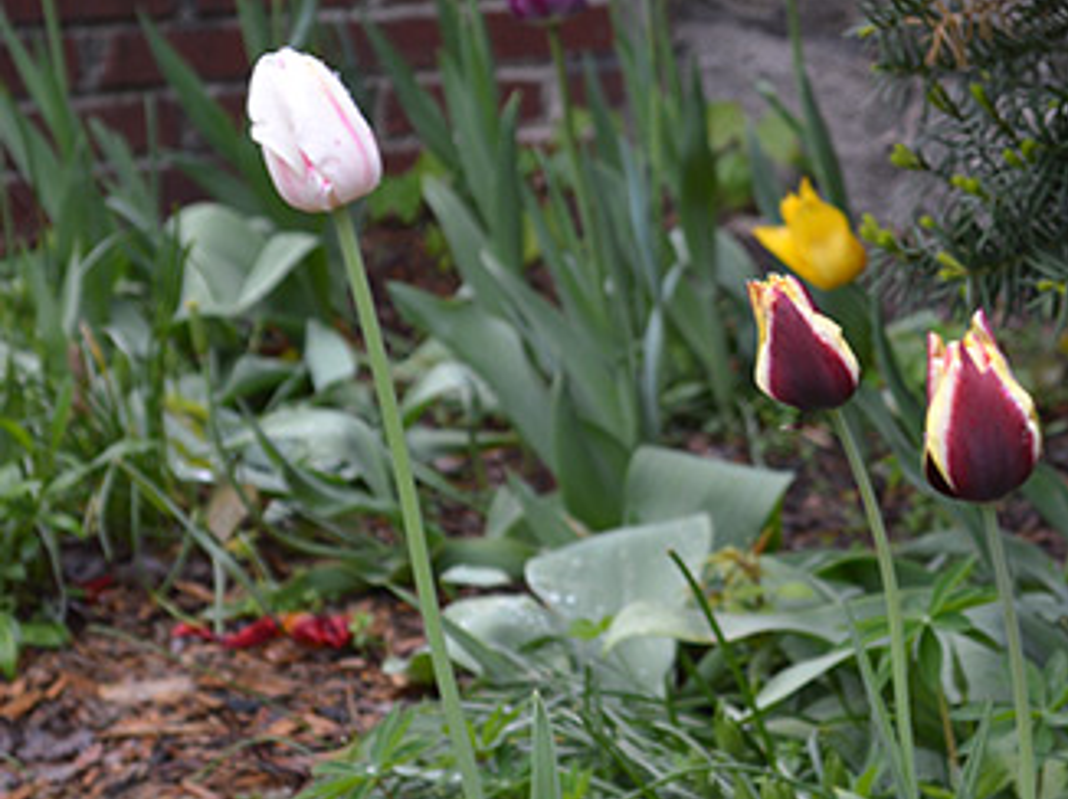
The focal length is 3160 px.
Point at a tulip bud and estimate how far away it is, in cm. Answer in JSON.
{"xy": [977, 420], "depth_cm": 123.8}
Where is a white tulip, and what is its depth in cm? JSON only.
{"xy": [309, 132], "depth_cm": 127.1}
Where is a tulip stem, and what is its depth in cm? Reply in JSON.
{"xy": [434, 600], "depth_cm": 130.8}
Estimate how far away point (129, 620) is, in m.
2.405
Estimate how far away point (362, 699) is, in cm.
223.1
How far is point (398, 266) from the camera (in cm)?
325.9
